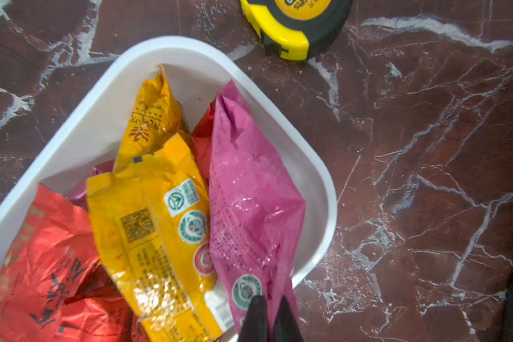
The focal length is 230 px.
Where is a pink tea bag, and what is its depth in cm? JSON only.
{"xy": [256, 199], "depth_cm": 10.4}
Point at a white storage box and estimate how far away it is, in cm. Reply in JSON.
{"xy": [200, 69], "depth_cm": 14.1}
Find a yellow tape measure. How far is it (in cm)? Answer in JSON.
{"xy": [297, 10], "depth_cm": 15.3}
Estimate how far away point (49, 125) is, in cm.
19.6
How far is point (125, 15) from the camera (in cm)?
18.4
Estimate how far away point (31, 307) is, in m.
0.148
